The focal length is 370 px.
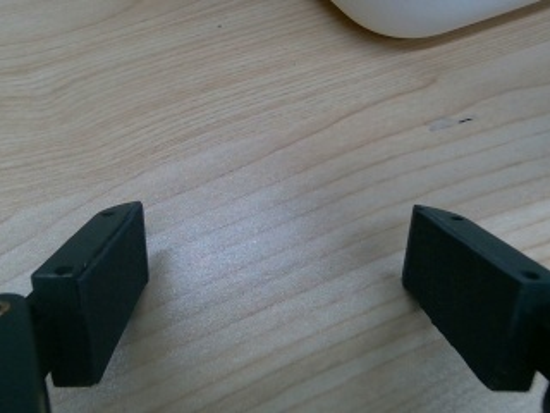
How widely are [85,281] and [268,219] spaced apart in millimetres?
63

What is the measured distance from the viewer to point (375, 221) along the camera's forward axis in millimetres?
118

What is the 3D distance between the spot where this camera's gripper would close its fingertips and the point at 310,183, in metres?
0.021

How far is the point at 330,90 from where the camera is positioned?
0.469 feet

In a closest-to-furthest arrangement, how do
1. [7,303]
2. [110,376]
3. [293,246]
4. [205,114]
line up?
1. [7,303]
2. [110,376]
3. [293,246]
4. [205,114]

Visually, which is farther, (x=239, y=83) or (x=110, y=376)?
(x=239, y=83)

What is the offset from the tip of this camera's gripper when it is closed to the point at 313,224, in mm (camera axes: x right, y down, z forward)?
(12, -2, 1)

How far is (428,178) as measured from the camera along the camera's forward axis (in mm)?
127

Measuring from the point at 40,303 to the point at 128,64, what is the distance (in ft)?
0.361

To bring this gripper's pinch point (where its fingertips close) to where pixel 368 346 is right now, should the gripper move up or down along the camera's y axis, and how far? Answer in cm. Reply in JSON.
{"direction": "down", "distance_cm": 2.9}

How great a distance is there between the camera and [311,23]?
0.161 meters

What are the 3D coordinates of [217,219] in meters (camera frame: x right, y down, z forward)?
(-0.018, 0.004, 0.113)

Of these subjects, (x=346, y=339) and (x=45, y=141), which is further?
(x=45, y=141)

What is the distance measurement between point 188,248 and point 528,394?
89 millimetres

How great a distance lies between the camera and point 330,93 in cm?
14.2

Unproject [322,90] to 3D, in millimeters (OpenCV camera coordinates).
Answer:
(17, -44, 143)

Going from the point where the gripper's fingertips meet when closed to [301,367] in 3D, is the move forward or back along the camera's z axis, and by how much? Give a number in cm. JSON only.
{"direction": "back", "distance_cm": 1.8}

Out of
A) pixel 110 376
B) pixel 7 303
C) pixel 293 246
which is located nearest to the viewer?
pixel 7 303

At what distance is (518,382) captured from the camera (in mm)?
65

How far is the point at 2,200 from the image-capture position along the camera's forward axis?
0.109 m

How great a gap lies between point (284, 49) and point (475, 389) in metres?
0.131

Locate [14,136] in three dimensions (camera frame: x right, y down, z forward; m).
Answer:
(-0.090, -0.024, 0.120)

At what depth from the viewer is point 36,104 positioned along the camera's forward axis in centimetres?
12.8

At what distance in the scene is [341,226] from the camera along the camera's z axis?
0.380ft

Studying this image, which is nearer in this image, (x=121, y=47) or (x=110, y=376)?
(x=110, y=376)

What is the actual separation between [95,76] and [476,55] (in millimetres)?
152

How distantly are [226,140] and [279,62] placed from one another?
0.044 metres
